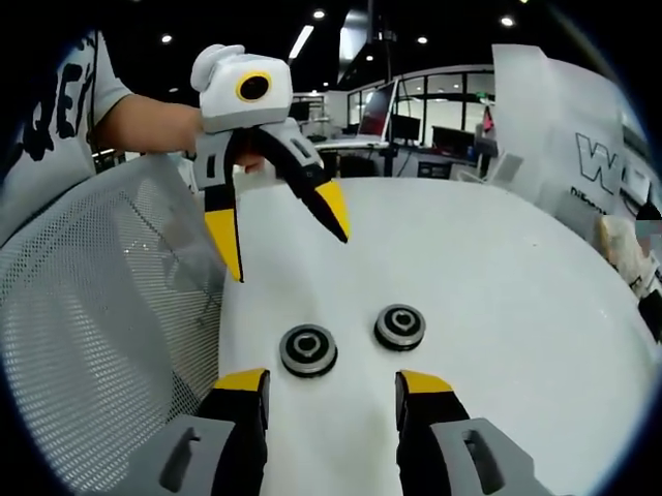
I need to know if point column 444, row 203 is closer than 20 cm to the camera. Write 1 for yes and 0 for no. 0
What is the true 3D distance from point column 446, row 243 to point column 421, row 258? 7.7 cm.
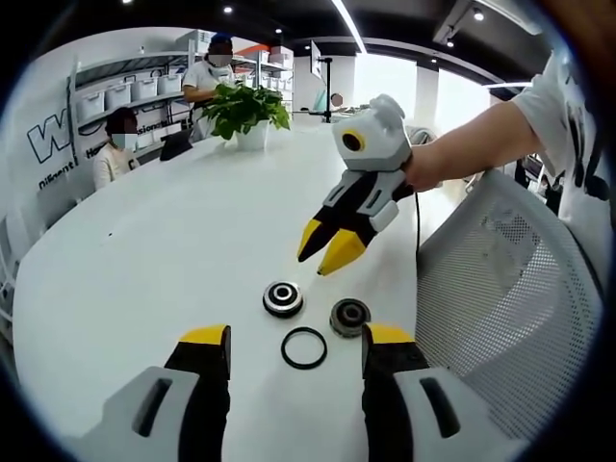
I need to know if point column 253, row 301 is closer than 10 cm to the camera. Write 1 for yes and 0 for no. 0
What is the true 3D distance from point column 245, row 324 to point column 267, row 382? 6.9 cm.
